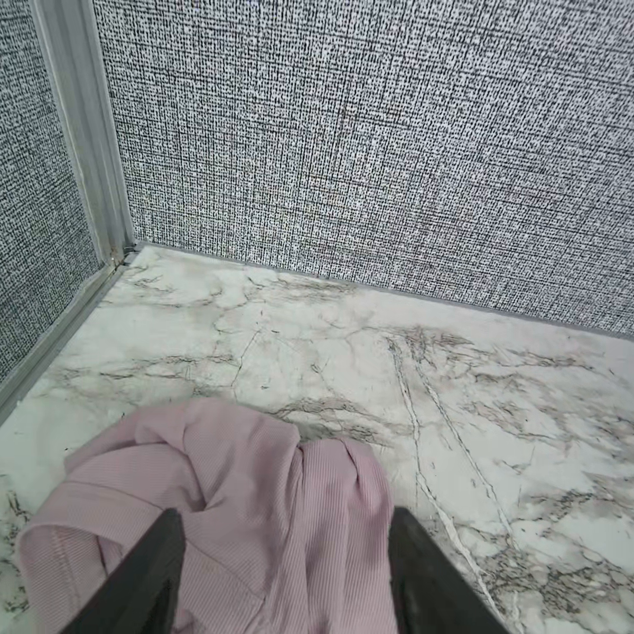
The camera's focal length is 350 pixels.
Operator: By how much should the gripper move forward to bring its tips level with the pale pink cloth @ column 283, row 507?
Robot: 0.092 m.
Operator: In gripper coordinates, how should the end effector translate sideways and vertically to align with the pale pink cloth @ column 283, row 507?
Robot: Right 0.003 m and down 0.110 m.
